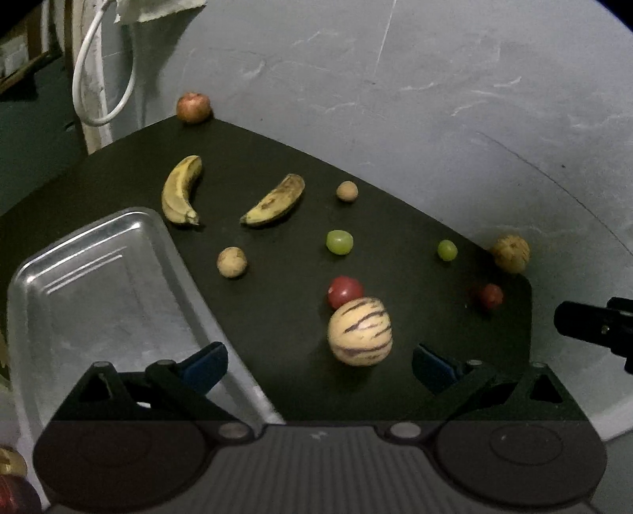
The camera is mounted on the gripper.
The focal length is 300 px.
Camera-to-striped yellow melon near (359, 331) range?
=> 0.204 meters
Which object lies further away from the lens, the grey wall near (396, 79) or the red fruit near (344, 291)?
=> the grey wall
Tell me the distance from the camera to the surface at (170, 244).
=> 0.255 meters
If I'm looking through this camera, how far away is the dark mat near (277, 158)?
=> 0.414 meters
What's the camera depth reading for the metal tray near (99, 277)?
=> 0.231 meters
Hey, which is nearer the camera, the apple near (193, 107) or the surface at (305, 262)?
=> the surface at (305, 262)
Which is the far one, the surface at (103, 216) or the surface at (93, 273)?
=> the surface at (103, 216)
